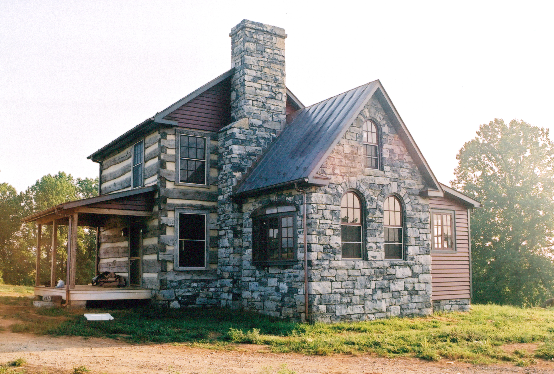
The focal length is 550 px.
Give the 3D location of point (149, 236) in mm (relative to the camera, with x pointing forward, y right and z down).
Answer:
(17328, -4037, 1558)

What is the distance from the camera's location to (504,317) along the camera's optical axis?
15.9 m

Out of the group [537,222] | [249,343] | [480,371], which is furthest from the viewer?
[537,222]

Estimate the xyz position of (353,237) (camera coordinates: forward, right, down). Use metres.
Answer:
(14.92, 2.09, 1.36)

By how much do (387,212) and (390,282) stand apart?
2004 millimetres

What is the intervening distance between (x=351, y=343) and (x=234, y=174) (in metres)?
7.42

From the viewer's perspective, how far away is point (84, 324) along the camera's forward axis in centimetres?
1288

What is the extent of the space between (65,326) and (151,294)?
4.19 meters

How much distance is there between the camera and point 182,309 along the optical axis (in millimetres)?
16312

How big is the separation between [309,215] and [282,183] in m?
1.08

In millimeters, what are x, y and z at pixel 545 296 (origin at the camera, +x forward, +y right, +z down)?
(35000, 17092, 6987)

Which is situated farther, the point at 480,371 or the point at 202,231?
the point at 202,231

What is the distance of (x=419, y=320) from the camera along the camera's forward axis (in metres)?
15.0

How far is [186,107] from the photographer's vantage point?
1736cm

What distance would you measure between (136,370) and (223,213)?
29.9 ft

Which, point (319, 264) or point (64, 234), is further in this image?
point (64, 234)

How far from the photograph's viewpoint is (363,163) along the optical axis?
15.5m

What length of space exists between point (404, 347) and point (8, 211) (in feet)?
153

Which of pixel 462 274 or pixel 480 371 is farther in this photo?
pixel 462 274

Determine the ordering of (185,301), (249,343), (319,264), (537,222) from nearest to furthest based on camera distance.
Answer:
(249,343)
(319,264)
(185,301)
(537,222)

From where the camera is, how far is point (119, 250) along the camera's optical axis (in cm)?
1958

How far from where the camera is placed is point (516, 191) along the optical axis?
34.5 m

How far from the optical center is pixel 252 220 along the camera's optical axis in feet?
52.8
